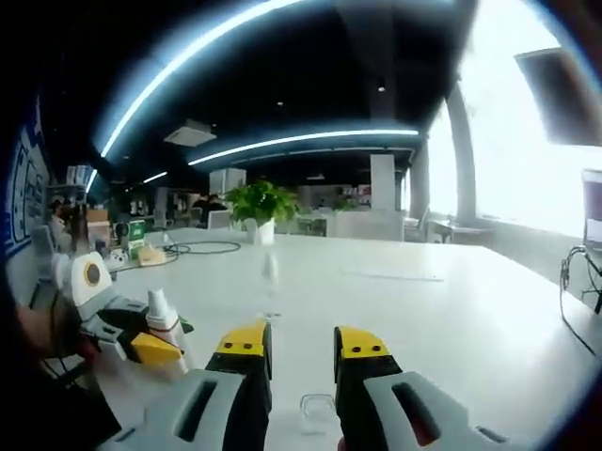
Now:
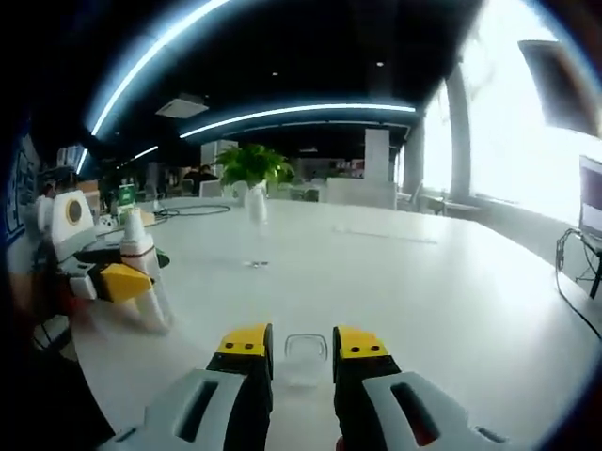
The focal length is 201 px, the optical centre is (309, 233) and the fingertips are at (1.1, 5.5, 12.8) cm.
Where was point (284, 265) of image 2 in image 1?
[296, 313]
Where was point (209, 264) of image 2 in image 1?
[223, 315]
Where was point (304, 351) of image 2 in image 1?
[317, 408]
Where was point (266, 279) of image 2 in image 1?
[280, 332]
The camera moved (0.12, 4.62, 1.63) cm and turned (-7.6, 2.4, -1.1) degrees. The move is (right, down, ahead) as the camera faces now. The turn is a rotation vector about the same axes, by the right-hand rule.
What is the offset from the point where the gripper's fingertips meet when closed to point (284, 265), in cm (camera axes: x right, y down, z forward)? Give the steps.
Match in image 1: (296, 313)
Lens distortion: too large to triangulate
Depth by eye ≈ 31.1 cm
Right of the camera ≈ -3.9 cm
Down from the camera ≈ 5.1 cm
From the fingertips = (right, down, depth) - fingertips = (-3.9, 5.1, 31.1) - (1.1, 5.5, 12.8) = (-5.0, -0.4, 18.3) cm
Would closing now pinch that exact spot? no
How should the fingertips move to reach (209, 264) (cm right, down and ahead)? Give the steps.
Match in image 1: (223, 315)
Lens distortion: too large to triangulate
Depth by eye ≈ 29.4 cm
Right of the camera ≈ -16.3 cm
Down from the camera ≈ 5.1 cm
From the fingertips = (right, down, depth) - fingertips = (-16.3, 5.1, 29.4) - (1.1, 5.5, 12.8) = (-17.4, -0.4, 16.6) cm
Would closing now pinch that exact spot? no
